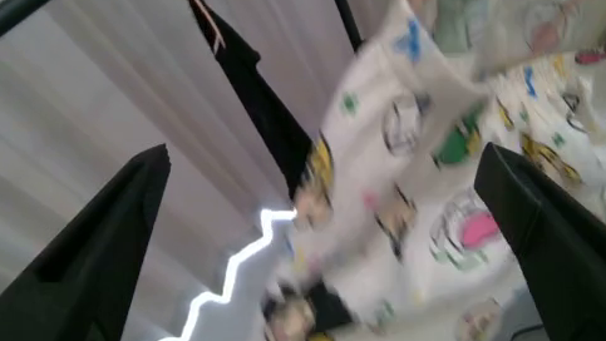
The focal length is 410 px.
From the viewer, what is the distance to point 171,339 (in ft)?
4.72

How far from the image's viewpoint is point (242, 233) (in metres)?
1.61

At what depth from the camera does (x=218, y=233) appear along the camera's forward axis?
1515 millimetres

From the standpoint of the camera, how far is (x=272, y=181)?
5.216 ft

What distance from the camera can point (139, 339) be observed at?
4.568 feet

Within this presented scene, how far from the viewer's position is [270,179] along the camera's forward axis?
5.210 ft

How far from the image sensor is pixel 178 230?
1.38 meters

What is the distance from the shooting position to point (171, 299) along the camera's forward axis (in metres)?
1.46

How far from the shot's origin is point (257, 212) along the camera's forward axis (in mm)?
1625
